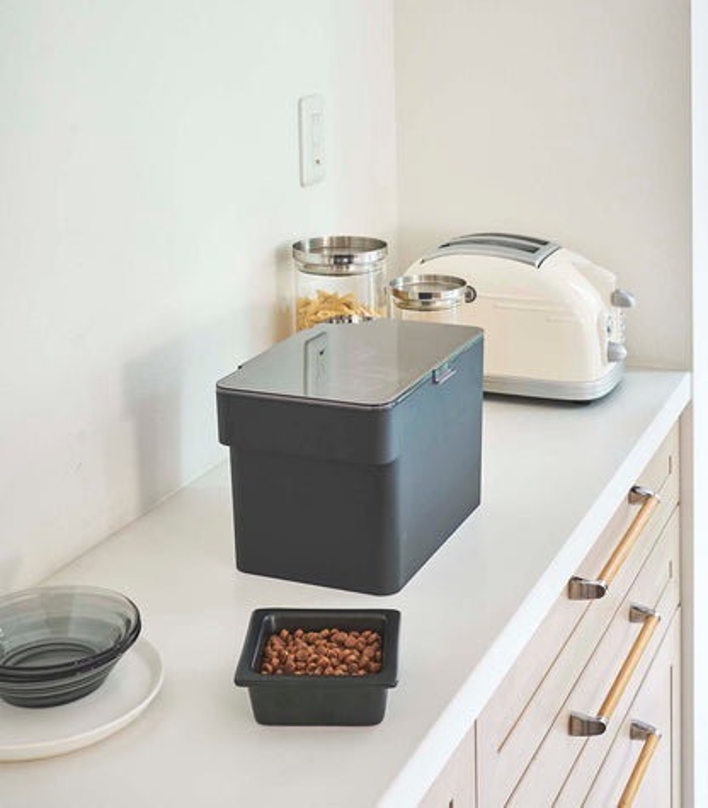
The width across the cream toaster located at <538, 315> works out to 0.3 m.
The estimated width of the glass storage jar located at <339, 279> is 0.1 m.
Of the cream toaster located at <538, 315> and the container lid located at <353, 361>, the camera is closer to the container lid.
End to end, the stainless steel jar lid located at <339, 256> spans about 0.1 m.
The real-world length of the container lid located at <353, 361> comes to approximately 0.3 m.
